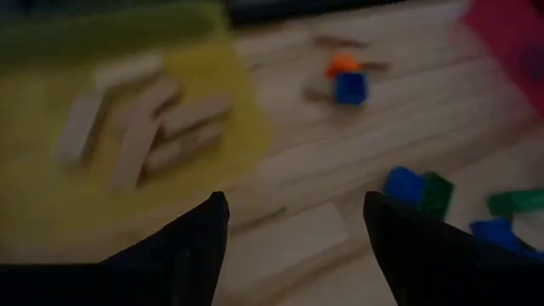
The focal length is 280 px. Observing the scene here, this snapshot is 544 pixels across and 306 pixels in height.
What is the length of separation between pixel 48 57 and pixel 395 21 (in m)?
0.456

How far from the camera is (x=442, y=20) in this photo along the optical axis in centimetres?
44.6

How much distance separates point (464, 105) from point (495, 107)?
5.4cm

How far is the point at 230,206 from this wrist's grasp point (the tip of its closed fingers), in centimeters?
17.8

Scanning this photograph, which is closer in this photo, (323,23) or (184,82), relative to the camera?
(184,82)

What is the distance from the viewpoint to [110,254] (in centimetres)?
23.8

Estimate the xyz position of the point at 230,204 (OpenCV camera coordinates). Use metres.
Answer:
(-0.043, 0.049, 0.277)

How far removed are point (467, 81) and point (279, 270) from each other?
1.268ft

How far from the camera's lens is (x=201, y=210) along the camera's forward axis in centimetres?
8.3

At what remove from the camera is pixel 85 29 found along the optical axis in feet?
0.863

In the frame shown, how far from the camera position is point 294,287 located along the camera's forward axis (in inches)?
10.26

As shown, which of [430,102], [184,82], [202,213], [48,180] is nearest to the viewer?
[202,213]

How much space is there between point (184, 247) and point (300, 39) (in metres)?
0.363

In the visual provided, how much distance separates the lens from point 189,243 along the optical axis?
0.219ft

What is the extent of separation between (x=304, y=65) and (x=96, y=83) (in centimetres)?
23.9

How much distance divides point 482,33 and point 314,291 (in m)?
0.476

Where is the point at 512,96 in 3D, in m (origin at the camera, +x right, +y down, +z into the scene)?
(0.362, -0.089, 0.412)

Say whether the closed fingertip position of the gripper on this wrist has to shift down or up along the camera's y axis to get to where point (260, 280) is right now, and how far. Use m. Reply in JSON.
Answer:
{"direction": "down", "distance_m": 0.098}

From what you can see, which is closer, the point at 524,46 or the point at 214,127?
the point at 214,127

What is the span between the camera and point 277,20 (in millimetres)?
378

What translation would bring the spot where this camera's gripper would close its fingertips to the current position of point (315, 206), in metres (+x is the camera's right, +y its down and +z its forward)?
(0.035, 0.035, 0.184)

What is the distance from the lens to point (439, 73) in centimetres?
40.0

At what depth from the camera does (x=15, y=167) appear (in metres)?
0.250

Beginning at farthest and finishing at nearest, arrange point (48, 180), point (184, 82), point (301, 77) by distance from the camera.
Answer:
point (301, 77)
point (184, 82)
point (48, 180)

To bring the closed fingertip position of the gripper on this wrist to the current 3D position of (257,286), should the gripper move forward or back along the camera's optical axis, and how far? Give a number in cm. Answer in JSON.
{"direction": "forward", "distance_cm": 14.6}

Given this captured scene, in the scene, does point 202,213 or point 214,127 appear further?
point 214,127

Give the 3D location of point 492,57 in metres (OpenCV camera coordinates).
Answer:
(0.350, -0.157, 0.436)
